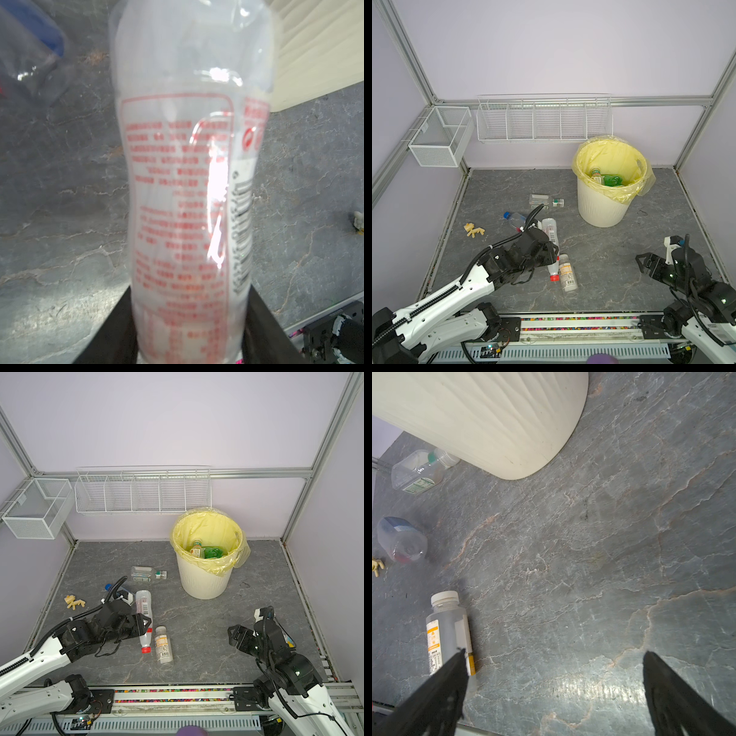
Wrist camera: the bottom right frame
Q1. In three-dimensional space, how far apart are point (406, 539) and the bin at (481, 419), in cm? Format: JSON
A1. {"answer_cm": 32.2}

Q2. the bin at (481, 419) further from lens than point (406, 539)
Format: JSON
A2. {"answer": false}

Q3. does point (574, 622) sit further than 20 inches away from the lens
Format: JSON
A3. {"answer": false}

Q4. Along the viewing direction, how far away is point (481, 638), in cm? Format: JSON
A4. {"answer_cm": 32.7}

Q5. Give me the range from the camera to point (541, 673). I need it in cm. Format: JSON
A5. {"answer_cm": 26.1}

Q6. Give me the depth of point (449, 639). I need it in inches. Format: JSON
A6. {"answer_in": 11.8}

